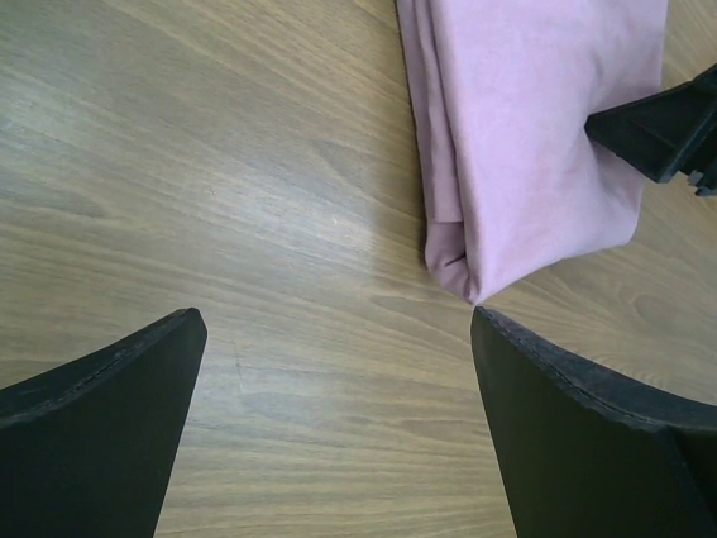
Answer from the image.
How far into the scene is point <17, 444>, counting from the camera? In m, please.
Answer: 0.069 meters
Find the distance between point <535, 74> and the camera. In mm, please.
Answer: 302 millimeters
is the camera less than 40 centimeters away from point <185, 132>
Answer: yes
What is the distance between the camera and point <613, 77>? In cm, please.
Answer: 35.2 centimeters
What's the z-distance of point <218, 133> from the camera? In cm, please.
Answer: 22.7 centimeters
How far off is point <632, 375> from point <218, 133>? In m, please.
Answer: 0.458 meters
